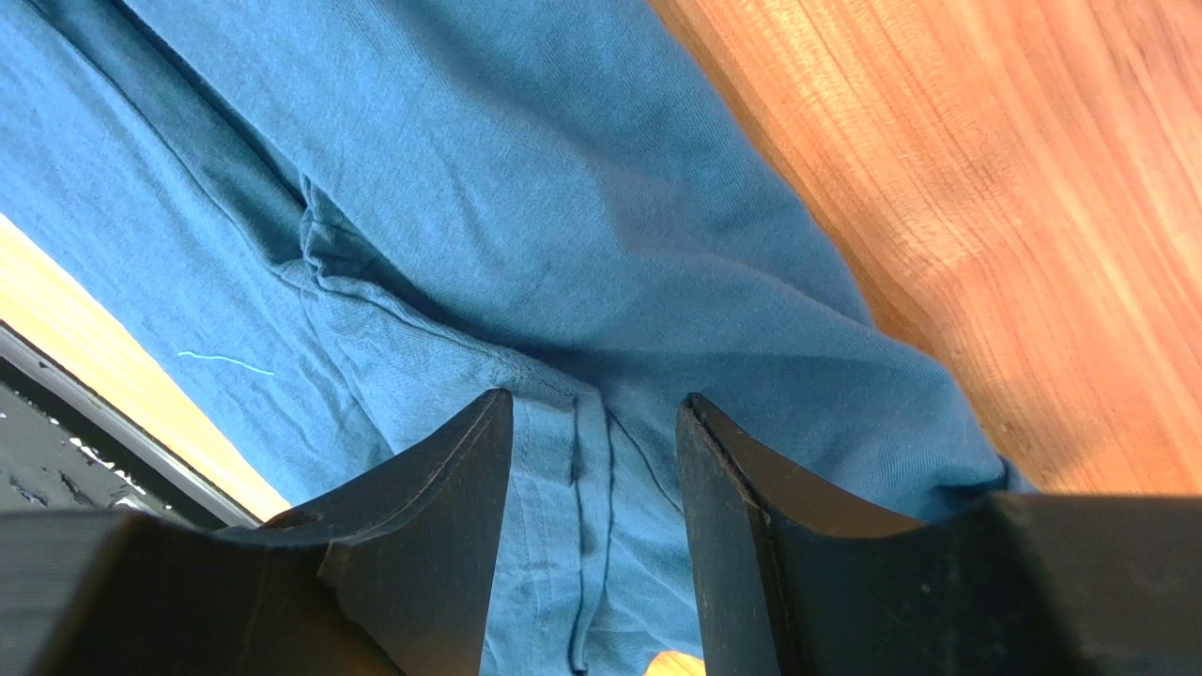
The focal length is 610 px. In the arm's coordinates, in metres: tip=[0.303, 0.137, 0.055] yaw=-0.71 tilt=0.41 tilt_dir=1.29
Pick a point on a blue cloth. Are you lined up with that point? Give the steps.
Blue cloth: pixel (419, 203)
Spot straight below the gripper: (599, 377)
Offset right in the image ≈ -0.042 m
Offset up in the image ≈ 0.047 m
Image right, in the arm's axes = (cos(yaw), sin(yaw)) = (cos(-0.71), sin(-0.71)) = (0.758, -0.652)
Image up, in the arm's axes = (-sin(yaw), cos(yaw)) = (0.652, 0.758)
Move = offset right * image right + offset up * image up = -0.042 * (0.758, -0.652) + 0.047 * (0.652, 0.758) = (-0.001, 0.063) m
Target = tip + move = (0.303, 0.137) + (-0.001, 0.063) = (0.302, 0.200) m
Distance to move = sqrt((-0.001)^2 + 0.063^2) = 0.063 m
Lined up (within 0.02 m)? 0.063 >= 0.02, so no
